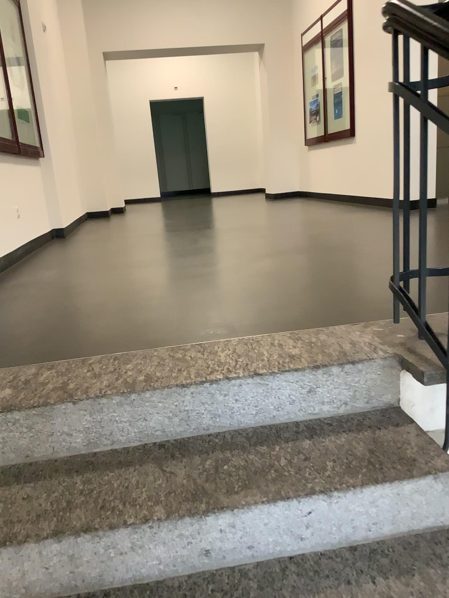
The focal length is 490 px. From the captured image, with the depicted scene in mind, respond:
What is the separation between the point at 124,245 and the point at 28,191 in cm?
90

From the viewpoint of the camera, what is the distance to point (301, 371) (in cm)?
139

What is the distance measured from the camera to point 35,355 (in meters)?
1.64

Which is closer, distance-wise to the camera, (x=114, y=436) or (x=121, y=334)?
(x=114, y=436)

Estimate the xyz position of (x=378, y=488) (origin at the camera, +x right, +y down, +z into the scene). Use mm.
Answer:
(357, 450, 1135)

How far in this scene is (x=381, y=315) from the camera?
1763 mm

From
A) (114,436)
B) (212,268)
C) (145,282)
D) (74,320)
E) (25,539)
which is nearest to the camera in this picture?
(25,539)

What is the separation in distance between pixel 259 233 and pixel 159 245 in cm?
83

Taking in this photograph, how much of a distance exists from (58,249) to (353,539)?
11.7ft

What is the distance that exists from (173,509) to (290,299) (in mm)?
1142

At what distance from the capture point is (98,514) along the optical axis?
3.54 feet

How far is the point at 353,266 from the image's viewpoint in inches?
102

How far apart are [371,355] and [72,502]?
89 centimetres

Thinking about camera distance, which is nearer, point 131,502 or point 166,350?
point 131,502

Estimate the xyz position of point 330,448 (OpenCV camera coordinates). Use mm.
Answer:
(270, 397, 1256)

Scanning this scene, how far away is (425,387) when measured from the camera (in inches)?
54.6

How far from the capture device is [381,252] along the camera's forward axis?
2854mm

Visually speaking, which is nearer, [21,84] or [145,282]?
[145,282]

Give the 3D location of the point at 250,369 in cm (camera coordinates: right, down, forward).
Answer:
(8, 22, 139)

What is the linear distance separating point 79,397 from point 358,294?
4.02 feet

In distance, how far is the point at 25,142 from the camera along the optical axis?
3.96 m

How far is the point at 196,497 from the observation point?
1113 mm

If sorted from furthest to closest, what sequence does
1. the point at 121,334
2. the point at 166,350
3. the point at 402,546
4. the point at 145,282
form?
the point at 145,282
the point at 121,334
the point at 166,350
the point at 402,546
